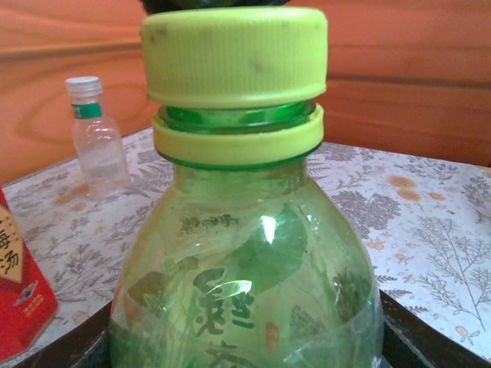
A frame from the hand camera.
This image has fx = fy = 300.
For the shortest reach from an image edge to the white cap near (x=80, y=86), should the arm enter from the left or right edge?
left
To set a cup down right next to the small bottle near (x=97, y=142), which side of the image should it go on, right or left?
left
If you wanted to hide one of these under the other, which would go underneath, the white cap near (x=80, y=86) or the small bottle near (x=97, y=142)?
the white cap
